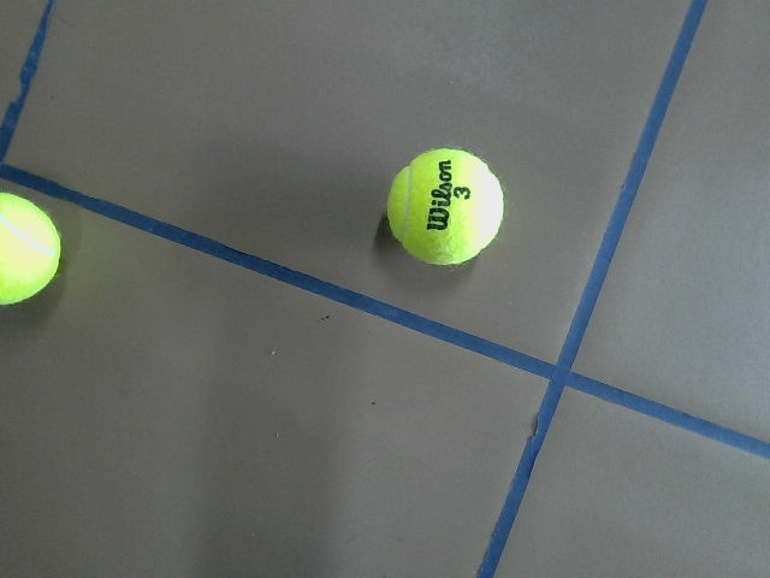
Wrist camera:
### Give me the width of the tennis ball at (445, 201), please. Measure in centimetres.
6.5 cm

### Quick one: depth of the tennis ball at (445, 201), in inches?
12.0 in

